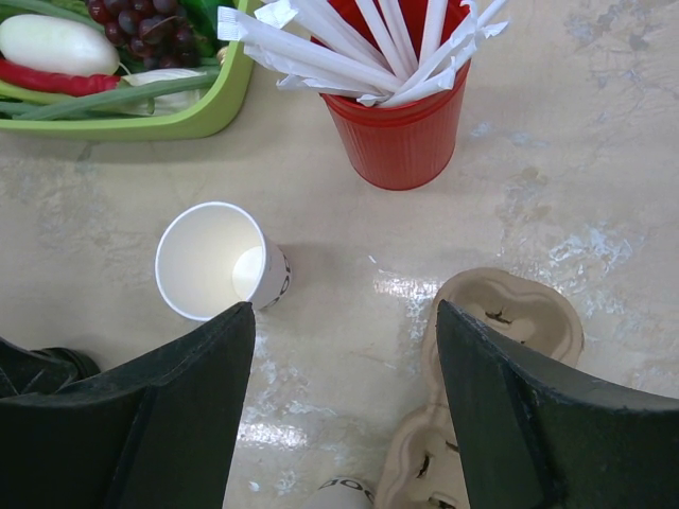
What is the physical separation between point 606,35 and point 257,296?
1.321 ft

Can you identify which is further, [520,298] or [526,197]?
[526,197]

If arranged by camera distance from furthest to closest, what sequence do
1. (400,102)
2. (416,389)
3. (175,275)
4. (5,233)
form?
(5,233)
(416,389)
(175,275)
(400,102)

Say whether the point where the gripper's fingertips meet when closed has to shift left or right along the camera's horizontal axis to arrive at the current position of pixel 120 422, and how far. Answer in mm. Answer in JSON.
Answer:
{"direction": "left", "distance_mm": 33}

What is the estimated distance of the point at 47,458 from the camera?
52mm

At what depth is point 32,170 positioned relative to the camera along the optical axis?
482 millimetres

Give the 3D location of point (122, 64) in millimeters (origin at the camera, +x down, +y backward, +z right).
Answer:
(-206, -432, -236)

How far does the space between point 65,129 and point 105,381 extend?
1.336ft

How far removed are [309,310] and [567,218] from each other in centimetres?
25.0

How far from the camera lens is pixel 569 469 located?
62 millimetres

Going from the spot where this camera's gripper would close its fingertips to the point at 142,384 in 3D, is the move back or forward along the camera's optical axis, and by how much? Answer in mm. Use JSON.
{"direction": "back", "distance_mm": 74}

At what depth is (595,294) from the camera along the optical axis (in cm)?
35.8

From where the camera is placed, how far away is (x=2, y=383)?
29.8cm

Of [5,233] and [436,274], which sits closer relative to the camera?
[436,274]

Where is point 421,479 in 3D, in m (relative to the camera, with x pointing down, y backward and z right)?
(0.175, -0.331, 0.059)

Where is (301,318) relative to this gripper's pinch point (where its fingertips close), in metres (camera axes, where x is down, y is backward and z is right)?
(0.037, -0.250, -0.043)

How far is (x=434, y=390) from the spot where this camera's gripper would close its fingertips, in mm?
182

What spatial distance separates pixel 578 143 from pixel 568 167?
0.025m

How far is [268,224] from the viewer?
0.421 meters

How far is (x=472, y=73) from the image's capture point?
0.408 meters

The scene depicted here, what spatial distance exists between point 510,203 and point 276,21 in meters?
0.260

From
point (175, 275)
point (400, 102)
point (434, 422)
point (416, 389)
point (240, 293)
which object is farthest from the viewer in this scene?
point (240, 293)

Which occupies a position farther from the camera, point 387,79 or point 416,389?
point 416,389

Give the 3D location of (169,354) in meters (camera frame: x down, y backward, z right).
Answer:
(0.021, -0.095, -0.041)

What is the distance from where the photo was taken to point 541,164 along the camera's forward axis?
38.3 cm

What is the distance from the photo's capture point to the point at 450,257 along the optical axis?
38.4cm

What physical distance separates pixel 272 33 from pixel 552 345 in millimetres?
275
